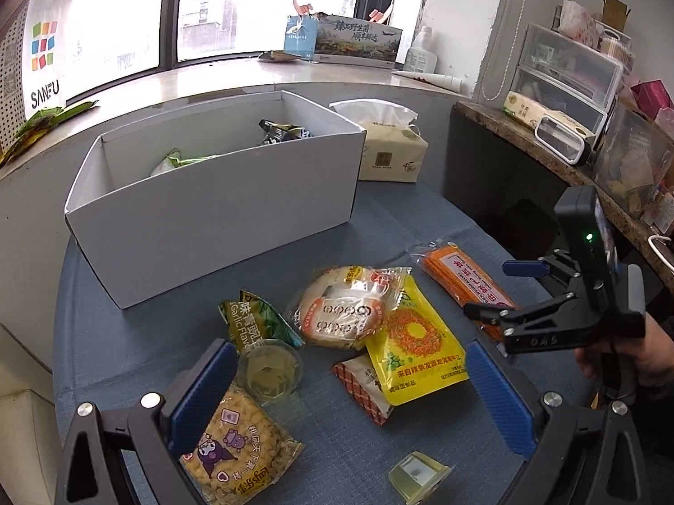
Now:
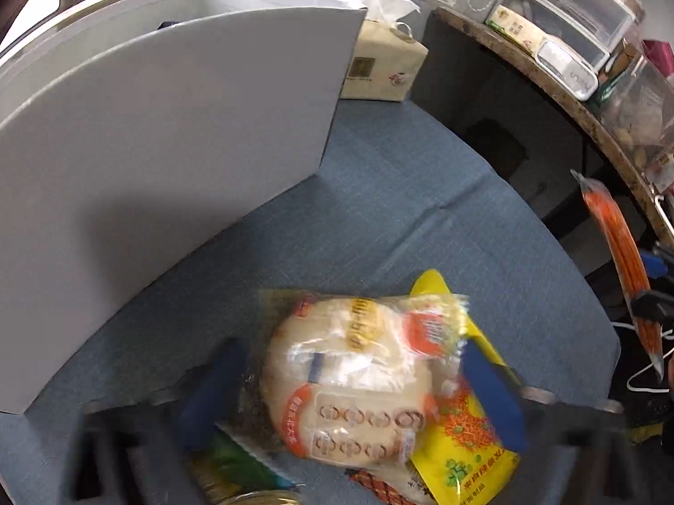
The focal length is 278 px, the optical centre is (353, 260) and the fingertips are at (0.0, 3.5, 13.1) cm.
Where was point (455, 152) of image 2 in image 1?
[447, 214]
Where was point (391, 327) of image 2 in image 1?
[366, 274]
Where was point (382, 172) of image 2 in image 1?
[389, 224]
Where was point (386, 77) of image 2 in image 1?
[401, 165]
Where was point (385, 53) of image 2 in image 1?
[398, 148]
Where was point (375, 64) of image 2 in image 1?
[392, 156]
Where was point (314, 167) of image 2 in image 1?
[347, 218]
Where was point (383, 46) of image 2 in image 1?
[397, 144]
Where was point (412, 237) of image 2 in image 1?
[400, 259]
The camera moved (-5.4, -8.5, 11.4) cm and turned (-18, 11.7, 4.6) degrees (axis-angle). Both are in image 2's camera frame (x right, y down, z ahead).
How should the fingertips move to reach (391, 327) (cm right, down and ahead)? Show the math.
Same point in image 1: (366, 274)
Lens distortion: small
Corrected for the turn = (366, 274) rotated by (18, -11.7, -4.6) degrees = (305, 186)
Parallax in y = 186 - 327 = -141 px
Pixels from centre = 186 - 260 = -74 px
Depth = (focal length * move down - pixels from centre * move ahead) / parallax = (278 * (-8.5) - (-74) * 11.4) / (-141) = (-2363 - (-843.6)) / (-141) = -1519.4 / (-141) = 10.8 cm
Right of the camera = (x - centre x) * depth / focal length = (391 - 353) * 10.8 / 278 = 1.5 cm
Down from the camera = (y - centre y) * depth / focal length = (327 - 260) * 10.8 / 278 = 2.6 cm
From the fingertips = (right, down, depth) - fingertips = (1.5, 2.6, 10.8) - (0.0, 3.5, 13.1) = (1.5, -0.9, -2.3) cm
If I closed now, would that point be between the fingertips? maybe
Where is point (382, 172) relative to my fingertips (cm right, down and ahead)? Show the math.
Same point in image 1: (389, 224)
Lens distortion: small
Corrected for the turn = (389, 224) rotated by (18, -11.7, -4.6) degrees = (325, 128)
Parallax in x = 325 - 382 = -57 px
Pixels from centre = 325 - 353 = -28 px
Depth = (focal length * move right - pixels from centre * move ahead) / parallax = (278 * (-5.4) - (-28) * 11.4) / (-57) = (-1501.2 - (-319.2)) / (-57) = -1182 / (-57) = 20.7 cm
Right of the camera: about 2.2 cm
Down from the camera: about -6.8 cm
From the fingertips = (right, down, depth) - fingertips = (2.2, -6.8, 20.7) - (0.0, 3.5, 13.1) = (2.2, -10.3, 7.6) cm
If I closed now, would that point be between the fingertips? no
